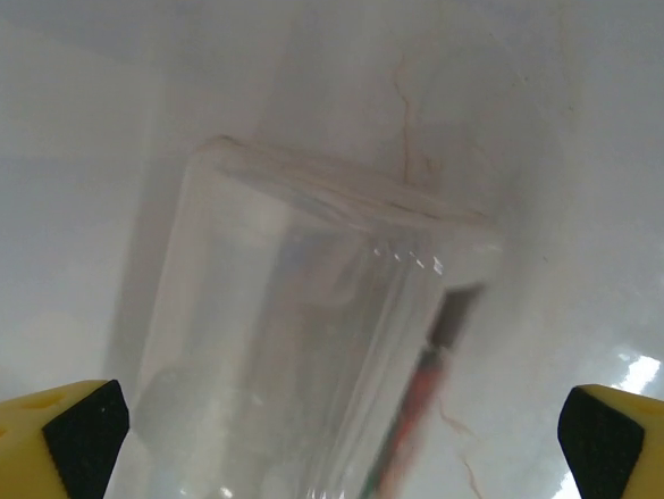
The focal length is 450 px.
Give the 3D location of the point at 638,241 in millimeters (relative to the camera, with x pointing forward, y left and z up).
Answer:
(119, -83, 2)

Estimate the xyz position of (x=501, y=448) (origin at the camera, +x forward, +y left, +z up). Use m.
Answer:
(0.137, -0.052, -0.061)

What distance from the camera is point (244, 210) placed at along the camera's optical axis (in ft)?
0.456

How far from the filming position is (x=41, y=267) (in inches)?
6.20

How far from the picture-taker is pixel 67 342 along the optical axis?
0.528ft

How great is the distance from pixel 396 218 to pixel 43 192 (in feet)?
0.392

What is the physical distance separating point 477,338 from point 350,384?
42 millimetres

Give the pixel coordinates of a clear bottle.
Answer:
[305, 316]

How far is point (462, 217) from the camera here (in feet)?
0.416

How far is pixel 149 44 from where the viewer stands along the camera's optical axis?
0.135 meters

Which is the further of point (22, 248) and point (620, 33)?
point (22, 248)

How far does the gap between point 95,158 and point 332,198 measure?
0.080 meters

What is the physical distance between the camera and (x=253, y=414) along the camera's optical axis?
0.497 feet

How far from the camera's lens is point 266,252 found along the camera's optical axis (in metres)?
0.140

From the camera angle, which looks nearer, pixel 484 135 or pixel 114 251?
pixel 484 135

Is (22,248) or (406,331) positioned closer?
(406,331)

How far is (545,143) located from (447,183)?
28 mm

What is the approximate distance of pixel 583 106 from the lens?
116 millimetres
